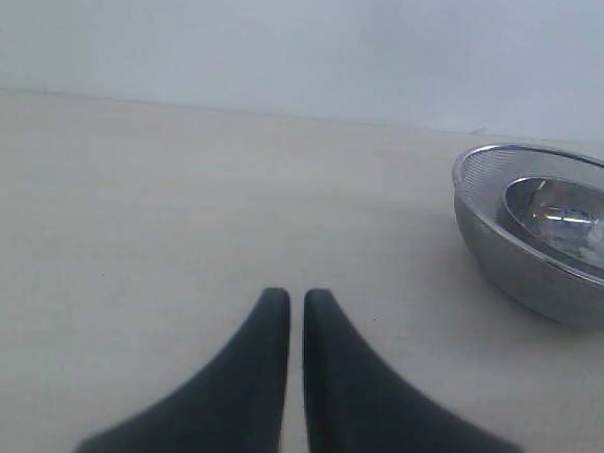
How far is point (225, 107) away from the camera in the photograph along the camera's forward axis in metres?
0.663

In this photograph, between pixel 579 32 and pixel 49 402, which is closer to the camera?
pixel 49 402

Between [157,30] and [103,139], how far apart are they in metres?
0.151

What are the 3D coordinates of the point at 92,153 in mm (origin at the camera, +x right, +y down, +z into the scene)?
(-213, -74, 522)

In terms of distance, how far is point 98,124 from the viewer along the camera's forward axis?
581 mm

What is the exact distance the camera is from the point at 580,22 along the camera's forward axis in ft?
2.039

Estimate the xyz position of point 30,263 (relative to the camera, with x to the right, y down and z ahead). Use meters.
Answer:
(-0.196, 0.027, 0.377)

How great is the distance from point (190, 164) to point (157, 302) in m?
0.209

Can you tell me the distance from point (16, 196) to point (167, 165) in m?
0.138

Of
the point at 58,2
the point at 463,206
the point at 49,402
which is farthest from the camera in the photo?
the point at 58,2

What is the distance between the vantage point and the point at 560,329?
1.287 ft

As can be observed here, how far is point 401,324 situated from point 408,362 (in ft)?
0.115

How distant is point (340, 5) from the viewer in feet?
1.946

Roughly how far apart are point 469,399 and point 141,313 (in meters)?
0.220

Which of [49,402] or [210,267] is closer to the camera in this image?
[49,402]

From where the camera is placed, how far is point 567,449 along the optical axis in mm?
307

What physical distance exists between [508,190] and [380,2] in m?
0.290

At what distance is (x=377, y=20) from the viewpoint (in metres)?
0.605

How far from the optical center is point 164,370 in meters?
0.314

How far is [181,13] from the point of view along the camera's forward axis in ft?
1.933

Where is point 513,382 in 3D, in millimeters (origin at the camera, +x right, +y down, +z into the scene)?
(139, 102, 342)

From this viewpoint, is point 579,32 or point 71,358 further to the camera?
point 579,32

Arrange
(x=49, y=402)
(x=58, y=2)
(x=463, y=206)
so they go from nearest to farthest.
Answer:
(x=49, y=402), (x=463, y=206), (x=58, y=2)
